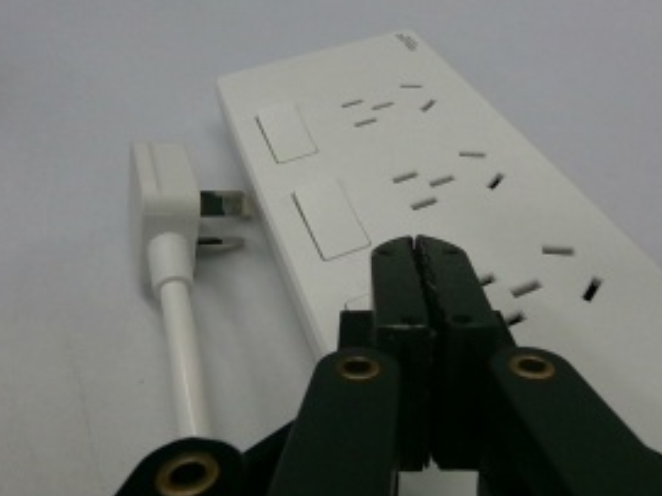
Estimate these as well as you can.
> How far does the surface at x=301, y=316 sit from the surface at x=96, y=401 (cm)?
Around 6.1 cm
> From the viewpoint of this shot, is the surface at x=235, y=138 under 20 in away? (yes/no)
Yes
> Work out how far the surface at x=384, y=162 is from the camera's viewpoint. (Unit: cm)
Around 16.3 cm
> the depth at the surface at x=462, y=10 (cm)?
Around 28.0 cm
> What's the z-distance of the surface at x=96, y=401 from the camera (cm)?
Around 14.7 cm
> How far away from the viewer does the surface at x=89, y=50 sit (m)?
Around 0.289 m
